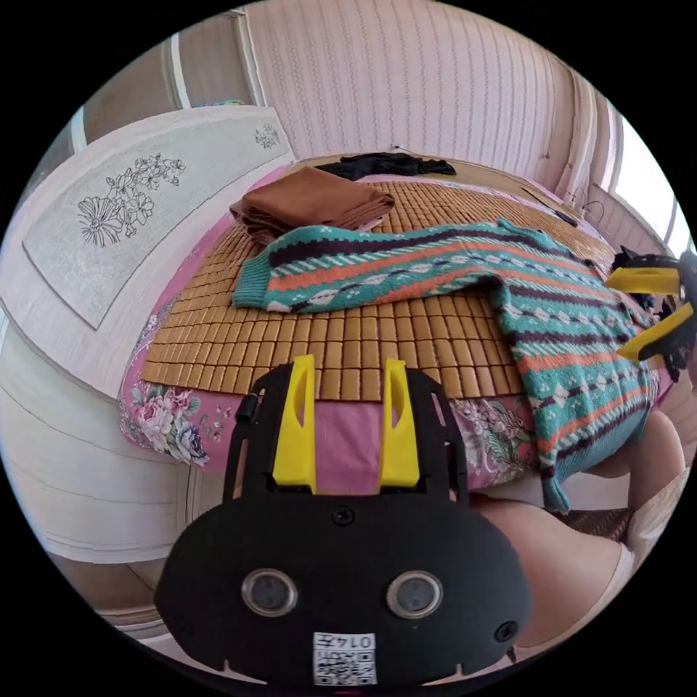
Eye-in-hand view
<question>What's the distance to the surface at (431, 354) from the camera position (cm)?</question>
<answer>25.0 cm</answer>
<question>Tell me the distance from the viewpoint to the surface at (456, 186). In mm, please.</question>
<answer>628 mm</answer>
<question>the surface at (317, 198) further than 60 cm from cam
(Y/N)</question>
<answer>N</answer>
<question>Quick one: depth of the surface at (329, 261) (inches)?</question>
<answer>12.4 in</answer>
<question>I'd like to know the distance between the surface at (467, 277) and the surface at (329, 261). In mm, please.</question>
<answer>223 mm</answer>
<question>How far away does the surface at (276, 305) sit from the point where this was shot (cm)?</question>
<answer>30.1 cm</answer>
